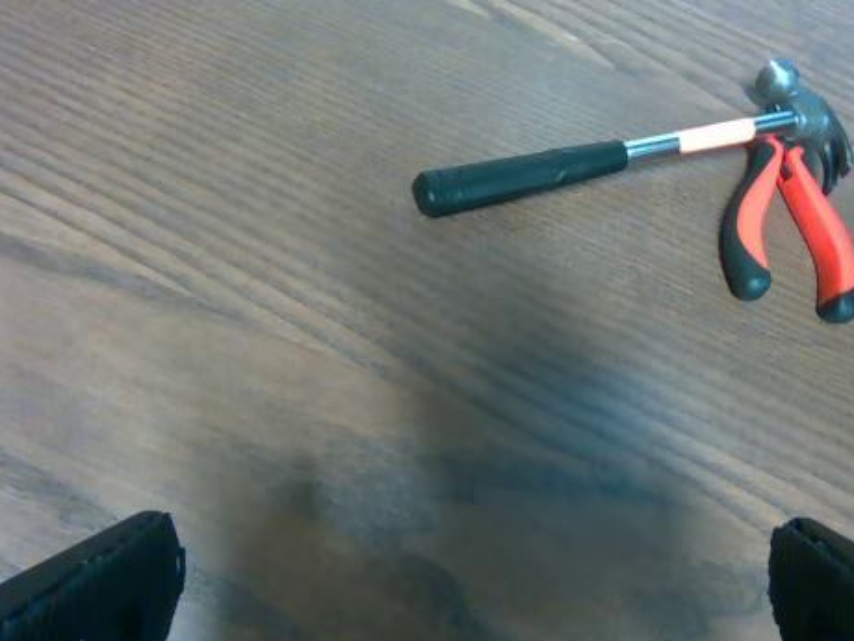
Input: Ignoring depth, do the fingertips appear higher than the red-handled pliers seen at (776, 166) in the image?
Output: No.
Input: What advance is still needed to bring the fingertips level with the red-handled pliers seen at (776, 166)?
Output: Close to 18.0 centimeters.
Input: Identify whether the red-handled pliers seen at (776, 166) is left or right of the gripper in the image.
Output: Right, no doubt.
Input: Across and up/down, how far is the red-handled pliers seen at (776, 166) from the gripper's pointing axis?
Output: It's 12.2 centimeters right and 2.7 centimeters up in the gripper's frame.
